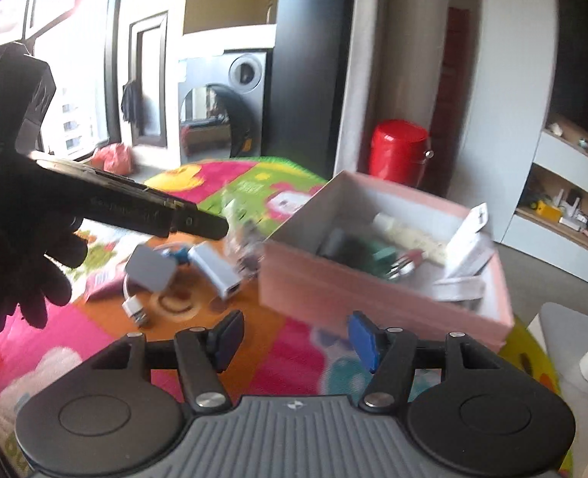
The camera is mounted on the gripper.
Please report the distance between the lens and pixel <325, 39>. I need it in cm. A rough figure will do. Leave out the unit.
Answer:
99
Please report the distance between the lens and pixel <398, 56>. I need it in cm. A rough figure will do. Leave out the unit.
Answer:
111
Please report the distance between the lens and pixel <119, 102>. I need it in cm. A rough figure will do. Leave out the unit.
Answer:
170
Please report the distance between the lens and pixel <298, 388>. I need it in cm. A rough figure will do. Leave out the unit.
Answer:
18
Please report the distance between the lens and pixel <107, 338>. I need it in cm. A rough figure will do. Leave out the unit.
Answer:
19
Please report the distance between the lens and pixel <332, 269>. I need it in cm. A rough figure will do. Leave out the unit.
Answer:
19
